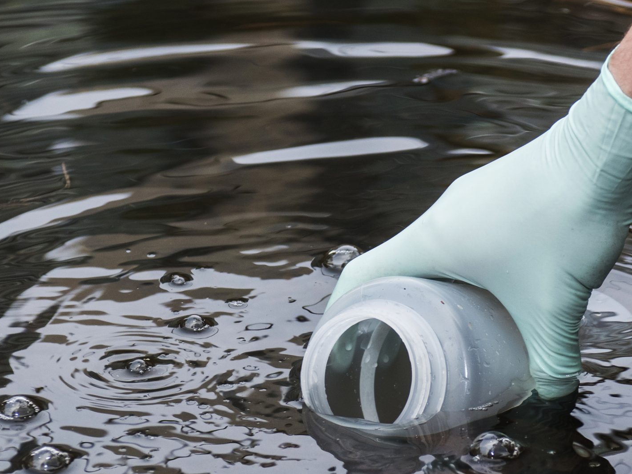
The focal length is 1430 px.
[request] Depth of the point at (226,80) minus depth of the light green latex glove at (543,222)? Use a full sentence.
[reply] The difference in camera distance, the point at (226,80) minus the light green latex glove at (543,222), is 322 mm.
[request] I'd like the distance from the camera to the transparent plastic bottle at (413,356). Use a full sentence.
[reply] Measured from the camera, the transparent plastic bottle at (413,356) is 634 mm away.
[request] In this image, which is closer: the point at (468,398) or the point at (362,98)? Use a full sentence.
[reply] Looking at the point at (468,398) and the point at (362,98), what sits nearer the lens is the point at (468,398).
